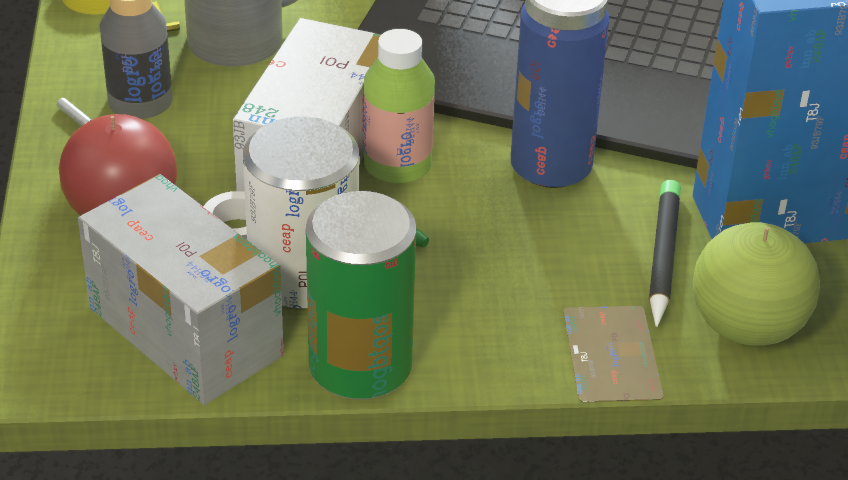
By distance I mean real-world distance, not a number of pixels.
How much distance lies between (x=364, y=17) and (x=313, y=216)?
1.347 ft

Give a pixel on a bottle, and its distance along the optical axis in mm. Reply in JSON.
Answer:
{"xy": [398, 110], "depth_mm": 1256}

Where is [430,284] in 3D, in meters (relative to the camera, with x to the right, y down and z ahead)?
(0.004, 0.030, 1.219)

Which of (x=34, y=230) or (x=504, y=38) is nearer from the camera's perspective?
(x=34, y=230)

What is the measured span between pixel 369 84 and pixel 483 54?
0.553ft

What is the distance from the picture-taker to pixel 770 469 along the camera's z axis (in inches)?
83.55

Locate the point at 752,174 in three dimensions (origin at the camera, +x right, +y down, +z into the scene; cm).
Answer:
(21.9, -4.4, 120.8)

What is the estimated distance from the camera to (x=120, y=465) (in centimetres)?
210.1

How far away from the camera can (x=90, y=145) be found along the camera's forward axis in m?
1.21

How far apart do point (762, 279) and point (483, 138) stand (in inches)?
11.25

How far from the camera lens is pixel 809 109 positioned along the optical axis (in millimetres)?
1179

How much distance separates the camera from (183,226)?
1136 mm

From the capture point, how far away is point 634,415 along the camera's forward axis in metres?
1.15

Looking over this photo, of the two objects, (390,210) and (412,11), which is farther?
(412,11)

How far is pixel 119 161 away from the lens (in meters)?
1.20

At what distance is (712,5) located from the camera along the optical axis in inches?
57.44

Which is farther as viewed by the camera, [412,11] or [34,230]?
[412,11]

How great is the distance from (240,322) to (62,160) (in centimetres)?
20.2
